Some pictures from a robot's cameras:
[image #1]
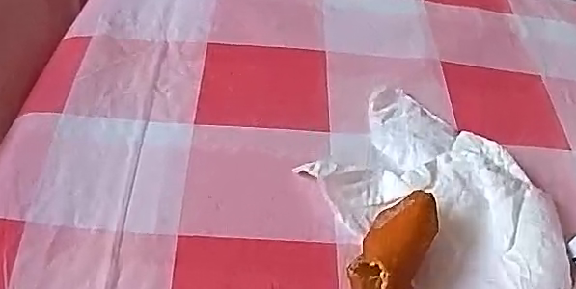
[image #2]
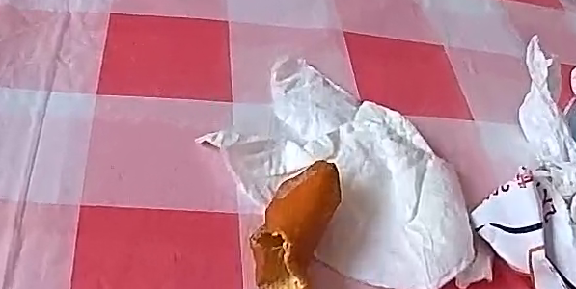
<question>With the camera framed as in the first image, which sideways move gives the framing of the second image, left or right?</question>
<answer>right</answer>
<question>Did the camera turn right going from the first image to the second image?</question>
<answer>yes</answer>
